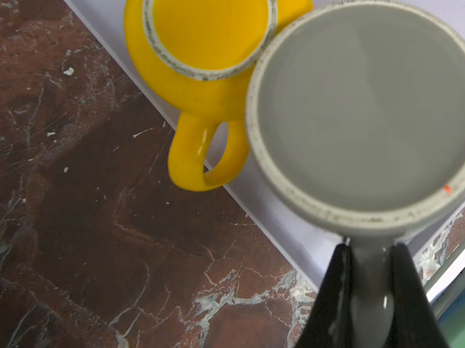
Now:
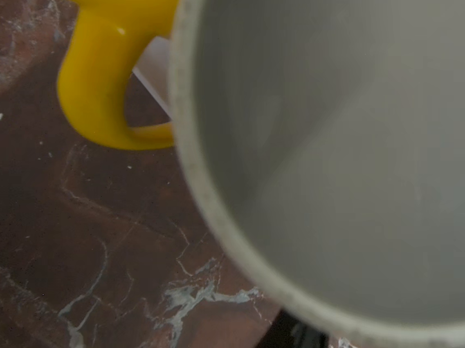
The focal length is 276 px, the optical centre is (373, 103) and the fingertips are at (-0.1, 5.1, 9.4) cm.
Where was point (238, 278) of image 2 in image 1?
[252, 283]
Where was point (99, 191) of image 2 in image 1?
[144, 223]
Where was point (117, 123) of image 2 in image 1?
[197, 175]
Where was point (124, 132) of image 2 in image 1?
[202, 177]
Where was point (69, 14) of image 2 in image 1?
[122, 89]
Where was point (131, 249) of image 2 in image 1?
[168, 267]
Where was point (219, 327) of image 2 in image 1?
[238, 325]
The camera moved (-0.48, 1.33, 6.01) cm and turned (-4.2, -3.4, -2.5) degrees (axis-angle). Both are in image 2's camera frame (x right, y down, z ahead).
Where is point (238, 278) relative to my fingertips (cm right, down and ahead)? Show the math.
In image 1: (252, 283)
Lens distortion: small
With the camera's turn undone = (252, 283) rotated by (4.2, 3.4, 2.5) degrees = (269, 247)
Parallax in x = 269 - 238 = 31 px
Pixels from centre = 269 - 373 = -104 px
Depth = (focal length * move right - pixels from centre * move ahead) / parallax = (276 * (-0.48) - (-104) * 6.01) / 31 = (-132.48 - (-625.04)) / 31 = 492.56 / 31 = 15.9 cm
Right of the camera ≈ -7.8 cm
Down from the camera ≈ 9.4 cm
Offset = (right, down, depth) - fingertips = (-7.8, 9.4, 15.9) - (-0.1, 5.1, 9.4) = (-7.7, 4.3, 6.5) cm
Would closing now pinch that exact spot? no
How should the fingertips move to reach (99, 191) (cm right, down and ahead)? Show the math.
In image 1: (144, 223)
Lens distortion: small
With the camera's turn undone = (144, 223) rotated by (4.2, 3.4, 2.5) degrees = (172, 186)
Parallax in x = 172 - 99 = 73 px
Pixels from centre = 172 - 373 = -201 px
Depth = (focal length * move right - pixels from centre * move ahead) / parallax = (276 * (-0.48) - (-201) * 6.01) / 73 = (-132.48 - (-1208.01)) / 73 = 1075.53 / 73 = 14.7 cm
Right of the camera ≈ -14.6 cm
Down from the camera ≈ 4.4 cm
Offset = (right, down, depth) - fingertips = (-14.6, 4.4, 14.7) - (-0.1, 5.1, 9.4) = (-14.5, -0.7, 5.3) cm
Would closing now pinch that exact spot? no
